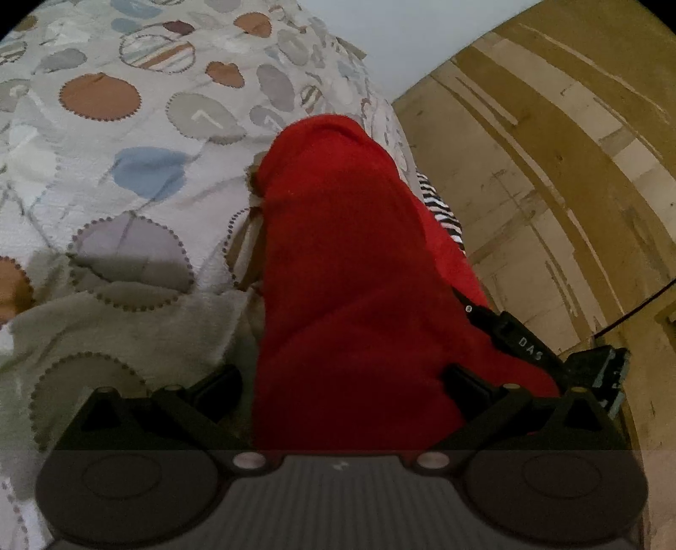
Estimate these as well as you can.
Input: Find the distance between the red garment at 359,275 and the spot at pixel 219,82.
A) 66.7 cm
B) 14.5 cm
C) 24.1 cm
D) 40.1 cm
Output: C)
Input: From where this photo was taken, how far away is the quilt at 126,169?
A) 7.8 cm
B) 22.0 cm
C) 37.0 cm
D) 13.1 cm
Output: D)
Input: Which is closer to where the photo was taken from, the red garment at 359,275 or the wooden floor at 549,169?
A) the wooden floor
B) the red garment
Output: B)
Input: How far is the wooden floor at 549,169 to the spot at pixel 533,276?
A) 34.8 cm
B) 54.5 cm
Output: A)
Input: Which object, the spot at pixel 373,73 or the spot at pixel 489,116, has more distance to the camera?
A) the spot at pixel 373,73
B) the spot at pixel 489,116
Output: A)
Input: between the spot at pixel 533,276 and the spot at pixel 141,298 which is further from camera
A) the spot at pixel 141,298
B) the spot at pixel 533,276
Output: B)
